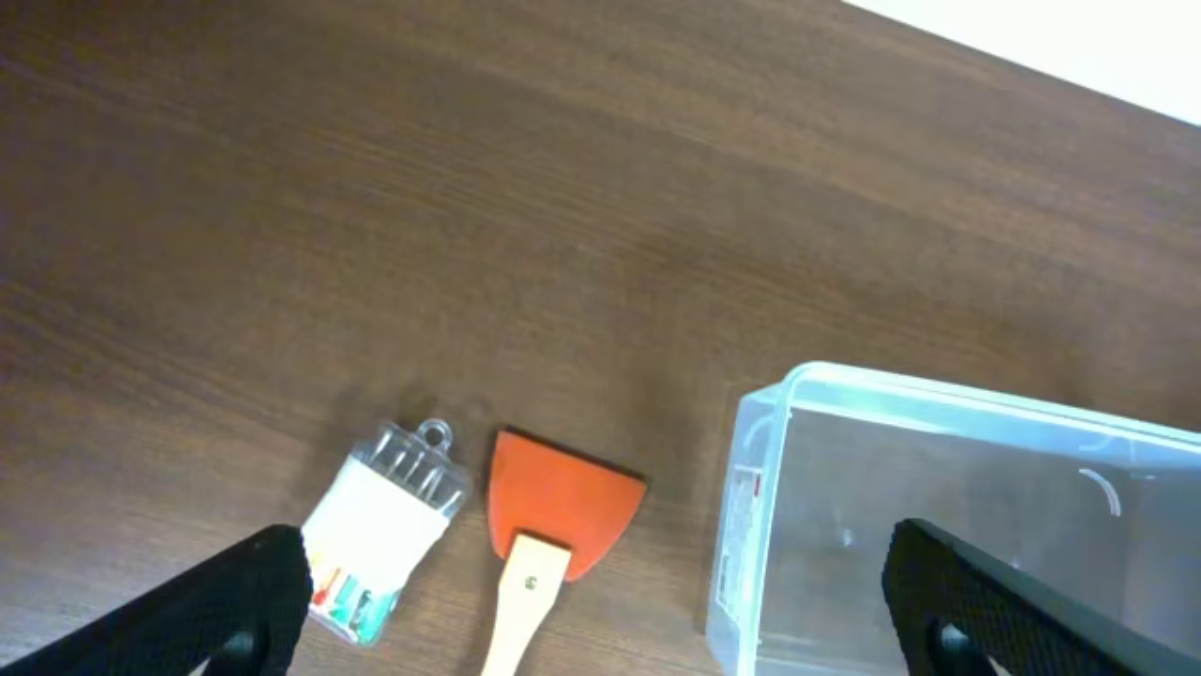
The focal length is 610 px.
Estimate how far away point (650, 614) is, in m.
0.374
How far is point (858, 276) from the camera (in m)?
0.424
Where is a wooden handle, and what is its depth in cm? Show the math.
Position in the image: (535, 569)
Endpoints: (498, 602), (542, 618)
Span in pixels = √((542 - 498)² + (618 - 602)²) = 47 px
Real span ≈ 2.7 cm
Depth = focal length · real span / span in pixels = 610 · 2.7 / 47 = 35.0 cm
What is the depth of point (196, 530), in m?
0.351
